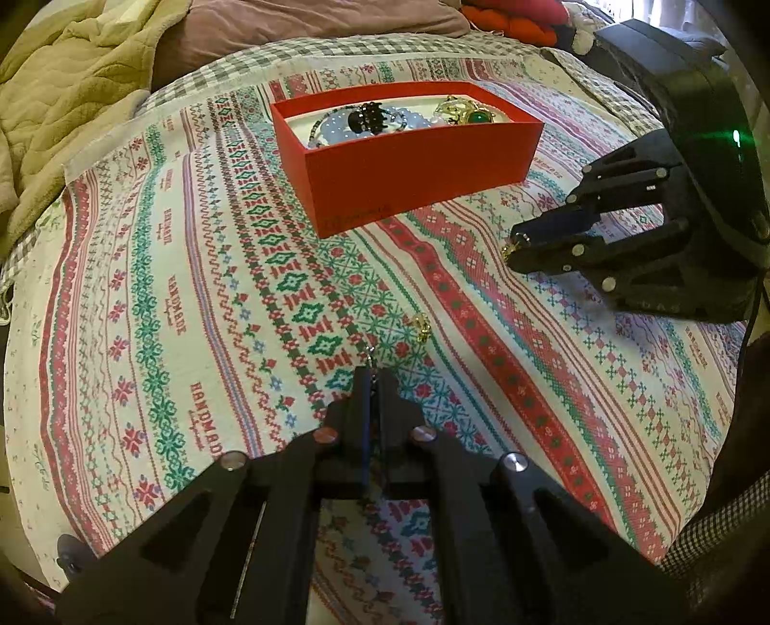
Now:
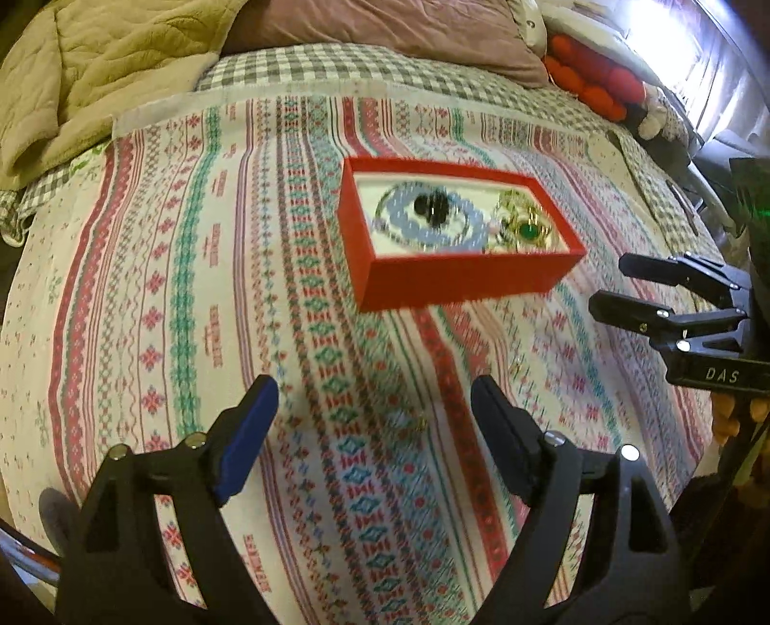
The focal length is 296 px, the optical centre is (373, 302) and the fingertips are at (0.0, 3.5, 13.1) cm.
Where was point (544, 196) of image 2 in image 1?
[485, 93]
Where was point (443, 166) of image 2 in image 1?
[372, 90]
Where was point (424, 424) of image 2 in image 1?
[425, 329]
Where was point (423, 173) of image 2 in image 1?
[353, 101]
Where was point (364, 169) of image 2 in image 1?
[294, 112]
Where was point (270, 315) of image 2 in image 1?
[225, 263]
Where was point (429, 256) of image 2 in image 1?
[366, 138]
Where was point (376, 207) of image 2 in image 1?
[310, 134]
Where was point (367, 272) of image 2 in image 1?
[306, 172]
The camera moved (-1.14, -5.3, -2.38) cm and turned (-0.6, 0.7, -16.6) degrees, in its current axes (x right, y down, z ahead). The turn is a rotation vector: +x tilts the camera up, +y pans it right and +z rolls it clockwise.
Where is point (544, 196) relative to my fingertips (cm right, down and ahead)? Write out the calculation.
Same point in image 1: (485, 93)
Lens distortion: too large to triangulate
Depth by eye ~ 21.9 cm
Right of the camera ~ 15.2 cm
Down from the camera ~ -9.5 cm
Offset = (right, down, depth) - fingertips = (15.2, -9.5, 21.9) - (0.0, 3.5, 13.1) = (15.2, -13.0, 8.8) cm
If I closed now, would that point be between the fingertips? no
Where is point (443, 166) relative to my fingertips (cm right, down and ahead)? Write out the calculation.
Same point in image 1: (372, 90)
Lens distortion: too large to triangulate
Depth by eye ~ 20.3 cm
Right of the camera ~ 5.4 cm
Down from the camera ~ -10.3 cm
Offset = (right, down, depth) - fingertips = (5.4, -10.3, 20.3) - (0.0, 3.5, 13.1) = (5.4, -13.8, 7.2) cm
If I closed now, would that point be between the fingertips? no
